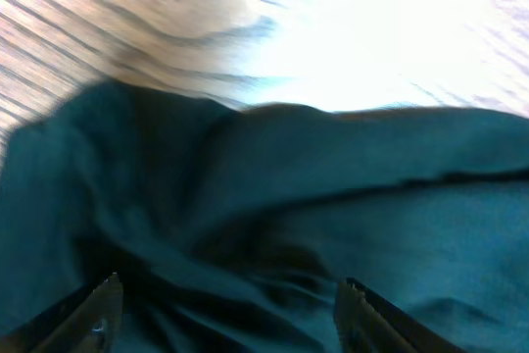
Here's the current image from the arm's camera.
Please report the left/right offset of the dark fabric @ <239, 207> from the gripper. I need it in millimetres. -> right by 4
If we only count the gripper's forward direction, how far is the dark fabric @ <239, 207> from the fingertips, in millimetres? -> 33
